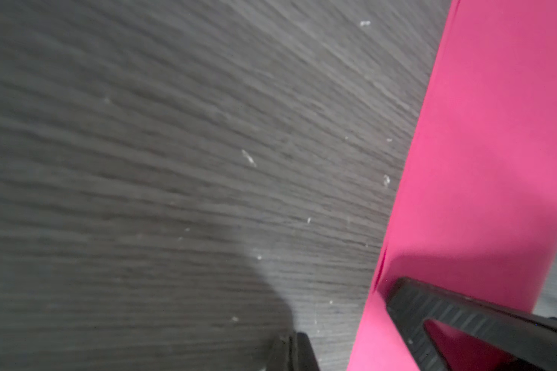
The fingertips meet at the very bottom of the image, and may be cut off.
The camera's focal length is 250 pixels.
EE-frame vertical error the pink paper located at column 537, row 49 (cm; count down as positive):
-9.6
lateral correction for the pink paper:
right
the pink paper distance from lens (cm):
11.7
